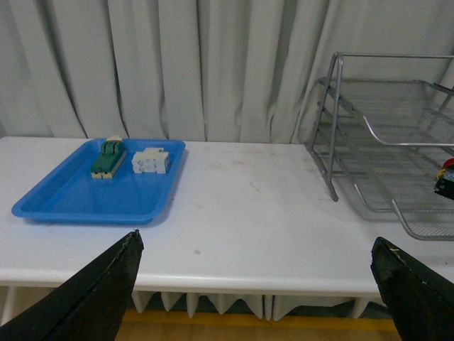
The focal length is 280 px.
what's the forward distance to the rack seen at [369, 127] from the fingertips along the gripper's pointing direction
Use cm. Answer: approximately 35 cm
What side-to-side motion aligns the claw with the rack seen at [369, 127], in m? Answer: right 0.22 m
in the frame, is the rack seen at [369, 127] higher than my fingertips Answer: yes
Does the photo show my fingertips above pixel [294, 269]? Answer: yes
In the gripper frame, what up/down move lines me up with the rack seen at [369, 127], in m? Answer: down 0.09 m
